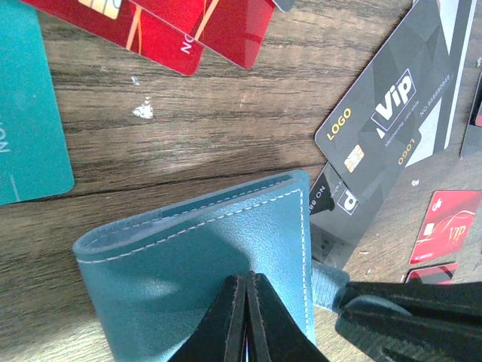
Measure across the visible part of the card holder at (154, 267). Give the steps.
True span ≈ 7.3 cm
Edges: (85, 283), (310, 255)
Span in the image = sqrt((310 - 85)^2 + (283 - 255)^2) = 227 px
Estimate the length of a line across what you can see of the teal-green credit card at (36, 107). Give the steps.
True span ≈ 4.0 cm
Edges: (36, 18), (36, 197)
Span in the image = 197 - 18 = 179 px
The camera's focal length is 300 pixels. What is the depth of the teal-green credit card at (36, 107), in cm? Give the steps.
Distance from the camera = focal length * true span / span in the image = 300 * 4.0 / 179 = 6.7 cm
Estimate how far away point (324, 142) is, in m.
0.120
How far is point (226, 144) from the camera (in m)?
0.096
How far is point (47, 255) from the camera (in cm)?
7.7
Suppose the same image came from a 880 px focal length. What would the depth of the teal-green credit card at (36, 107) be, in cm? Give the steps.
Distance from the camera = focal length * true span / span in the image = 880 * 4.0 / 179 = 19.7 cm
